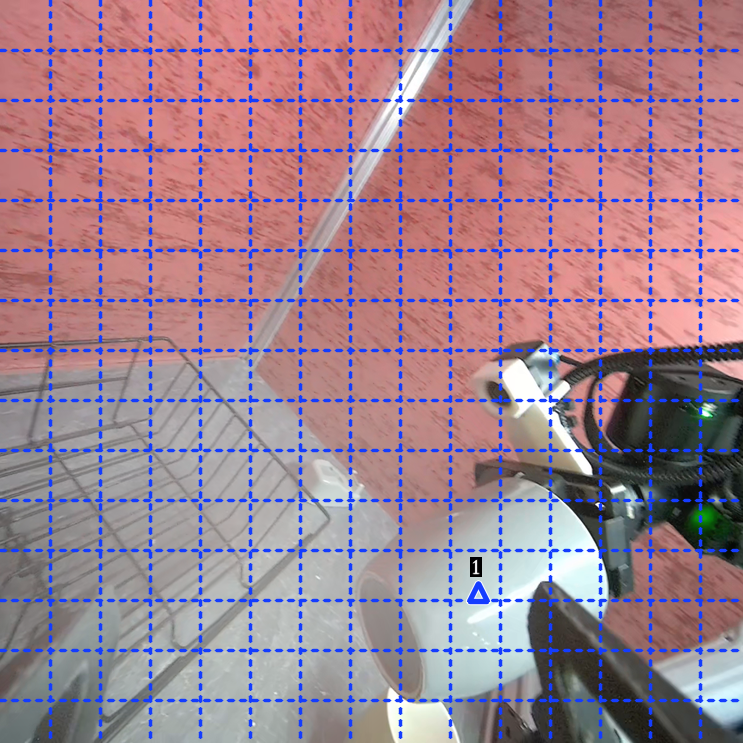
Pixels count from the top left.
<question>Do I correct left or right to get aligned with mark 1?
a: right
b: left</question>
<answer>a: right</answer>
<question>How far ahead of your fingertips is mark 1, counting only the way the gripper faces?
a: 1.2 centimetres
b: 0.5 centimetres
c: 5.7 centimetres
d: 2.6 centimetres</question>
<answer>c: 5.7 centimetres</answer>
